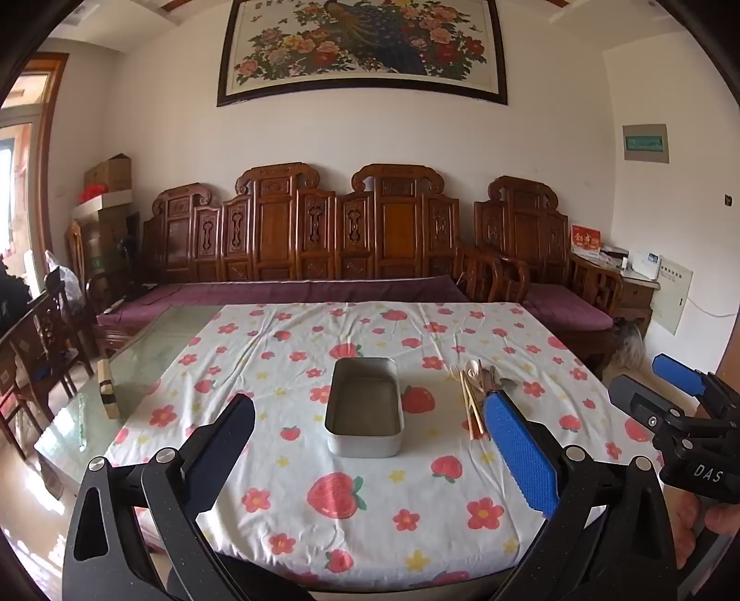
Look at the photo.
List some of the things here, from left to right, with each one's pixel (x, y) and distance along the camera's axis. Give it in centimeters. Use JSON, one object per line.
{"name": "purple seat cushion", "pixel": [137, 314], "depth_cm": 109.9}
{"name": "carved wooden sofa", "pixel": [283, 236], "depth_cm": 152.6}
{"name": "metal rectangular tray", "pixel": [364, 418], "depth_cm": 48.7}
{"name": "strawberry print tablecloth", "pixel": [447, 508], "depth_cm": 31.6}
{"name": "metal spoon", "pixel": [473, 370], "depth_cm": 59.2}
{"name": "purple seat cushion", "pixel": [558, 308], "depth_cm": 113.5}
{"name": "carved wooden sofa", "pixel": [577, 299], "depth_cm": 127.8}

